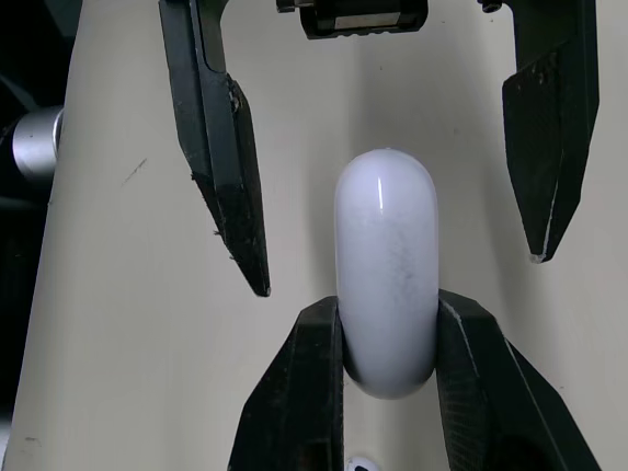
Lengthwise, the white earbud case at (388,264) comes in at around 5.0cm.
To grasp the white earbud case at (388,264), the gripper must open about 2.0cm.
From where the picture was taken, the white earbud case at (388,264) is about 7.8cm away.
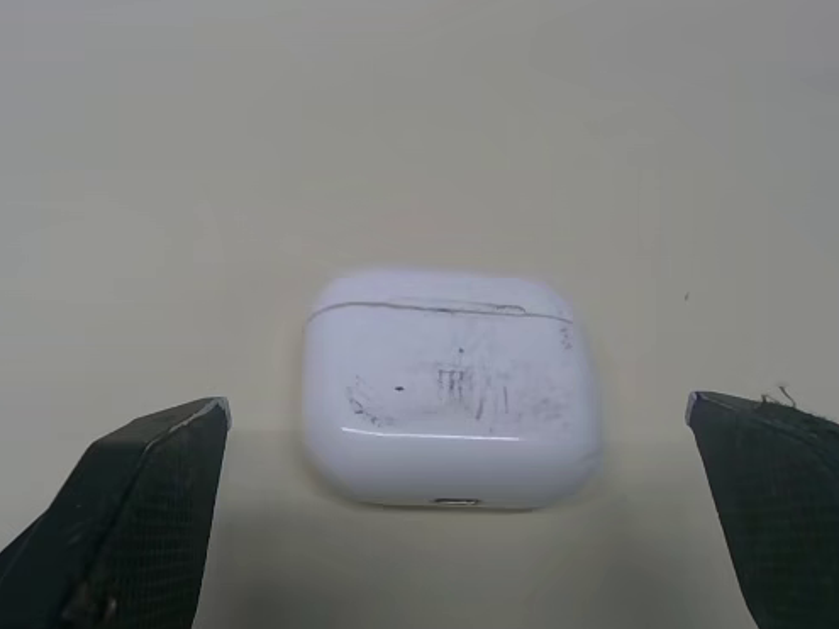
To grasp the case at (453,387), the gripper must open about 4.8cm.
From where the picture was taken, the case at (453,387) is about 10.4cm away.
